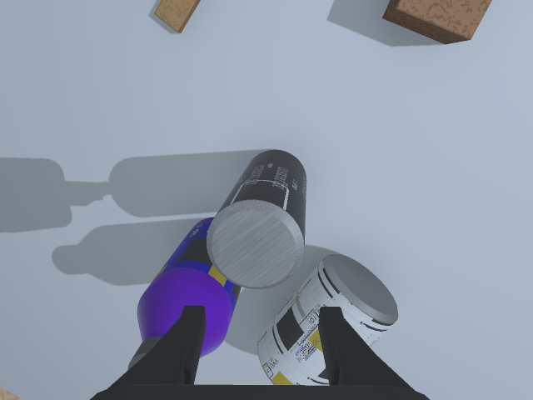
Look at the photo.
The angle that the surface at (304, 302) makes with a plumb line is 23 deg.
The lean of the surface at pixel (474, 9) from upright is 90 deg.
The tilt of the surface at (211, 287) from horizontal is 90 deg.
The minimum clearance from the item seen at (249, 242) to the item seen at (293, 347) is 0.05 m.
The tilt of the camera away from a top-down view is 21 deg.
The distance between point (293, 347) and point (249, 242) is 0.14 m.
